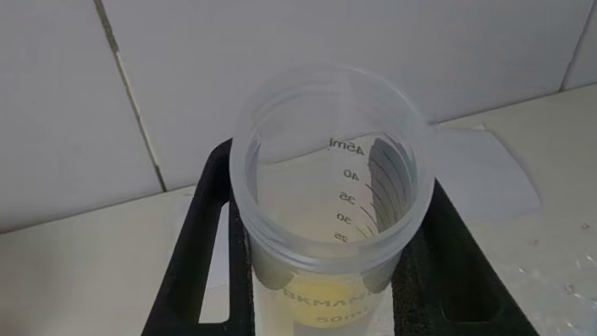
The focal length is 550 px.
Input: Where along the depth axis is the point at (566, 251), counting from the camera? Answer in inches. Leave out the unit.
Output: 17.0
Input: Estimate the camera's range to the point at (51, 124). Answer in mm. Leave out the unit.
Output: 407
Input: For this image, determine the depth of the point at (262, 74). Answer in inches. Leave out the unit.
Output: 17.1
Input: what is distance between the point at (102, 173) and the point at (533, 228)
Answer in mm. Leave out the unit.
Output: 358
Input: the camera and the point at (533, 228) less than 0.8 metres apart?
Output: yes
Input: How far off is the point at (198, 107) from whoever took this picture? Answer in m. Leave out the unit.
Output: 0.439
